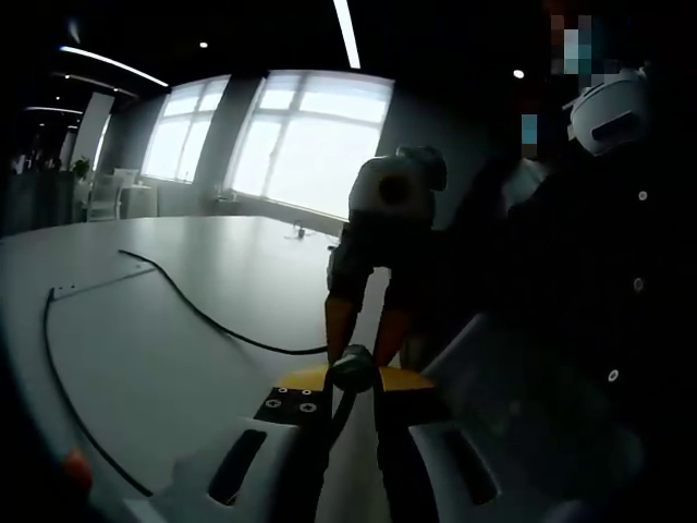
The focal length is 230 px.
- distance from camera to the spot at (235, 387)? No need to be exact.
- It's 22 centimeters away.
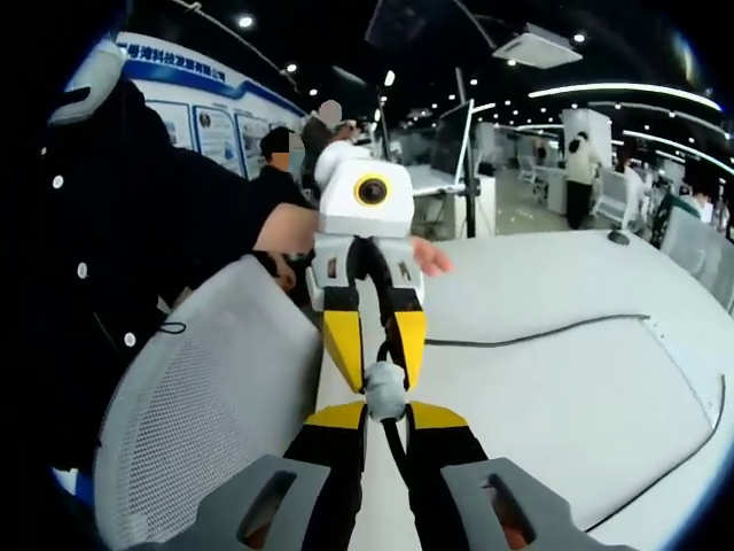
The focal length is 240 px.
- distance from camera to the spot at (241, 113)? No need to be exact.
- It's 178 centimeters away.
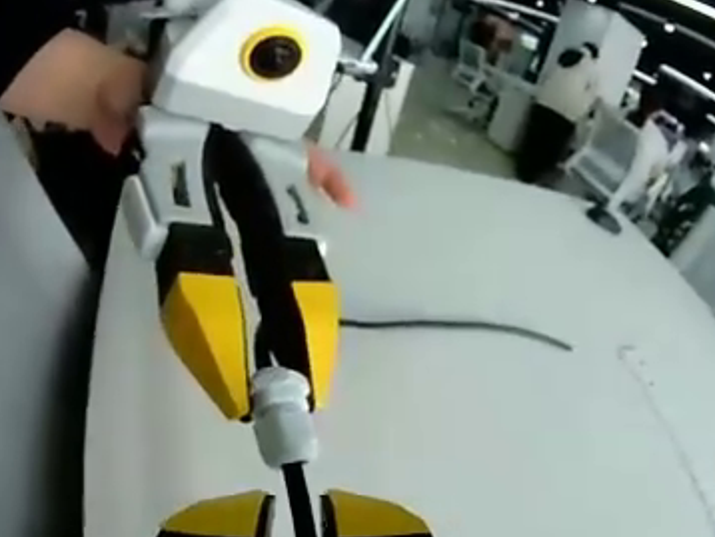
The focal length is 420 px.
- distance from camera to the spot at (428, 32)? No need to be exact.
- It's 456 centimeters away.
